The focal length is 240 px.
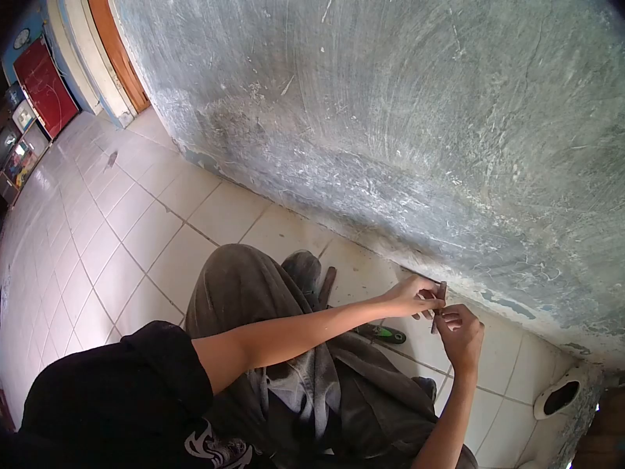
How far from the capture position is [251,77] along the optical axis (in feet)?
1.065

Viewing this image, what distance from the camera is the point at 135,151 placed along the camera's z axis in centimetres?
91.2

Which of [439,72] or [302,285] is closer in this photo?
[439,72]

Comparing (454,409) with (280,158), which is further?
(280,158)

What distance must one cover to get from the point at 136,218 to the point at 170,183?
7.08 inches

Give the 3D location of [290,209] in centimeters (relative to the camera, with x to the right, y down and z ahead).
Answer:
(-6.1, -6.7, 65.7)

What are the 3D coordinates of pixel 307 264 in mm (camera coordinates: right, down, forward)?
(-10, 58, 456)

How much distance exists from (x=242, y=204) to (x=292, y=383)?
50.8 cm

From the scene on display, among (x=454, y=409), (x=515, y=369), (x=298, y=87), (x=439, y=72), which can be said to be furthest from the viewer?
(x=515, y=369)

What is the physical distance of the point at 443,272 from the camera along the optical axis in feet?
1.544

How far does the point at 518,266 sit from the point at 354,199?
1.122 feet

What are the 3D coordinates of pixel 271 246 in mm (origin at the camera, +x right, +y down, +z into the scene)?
(-105, 30, 609)

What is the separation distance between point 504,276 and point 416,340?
23.7 cm

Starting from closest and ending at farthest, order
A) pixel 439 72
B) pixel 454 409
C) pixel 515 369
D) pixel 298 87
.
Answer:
pixel 439 72 → pixel 454 409 → pixel 298 87 → pixel 515 369

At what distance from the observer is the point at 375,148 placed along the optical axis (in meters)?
0.324

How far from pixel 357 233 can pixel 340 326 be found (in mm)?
288

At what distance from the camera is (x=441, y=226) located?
368mm

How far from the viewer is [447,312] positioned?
1.134ft

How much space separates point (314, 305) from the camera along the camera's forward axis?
17.91 inches

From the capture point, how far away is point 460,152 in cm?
24.2

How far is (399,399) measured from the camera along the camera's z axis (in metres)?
0.307

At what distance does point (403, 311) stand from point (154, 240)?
0.714 metres

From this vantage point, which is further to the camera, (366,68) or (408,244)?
(408,244)
